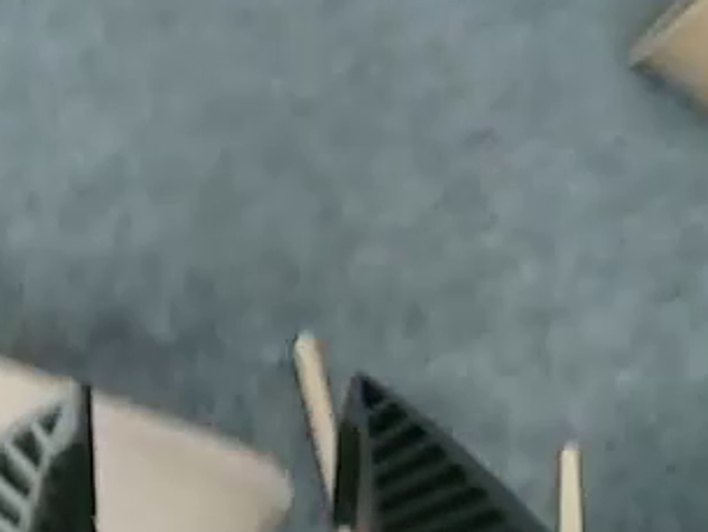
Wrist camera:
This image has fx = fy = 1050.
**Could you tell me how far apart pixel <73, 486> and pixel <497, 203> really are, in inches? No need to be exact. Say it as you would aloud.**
nine inches

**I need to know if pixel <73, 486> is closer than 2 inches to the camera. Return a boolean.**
false

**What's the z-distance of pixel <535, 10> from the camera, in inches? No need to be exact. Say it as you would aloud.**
fourteen inches

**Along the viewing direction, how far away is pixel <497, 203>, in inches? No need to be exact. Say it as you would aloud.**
thirteen inches

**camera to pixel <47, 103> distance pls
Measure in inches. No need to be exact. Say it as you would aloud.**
twelve inches

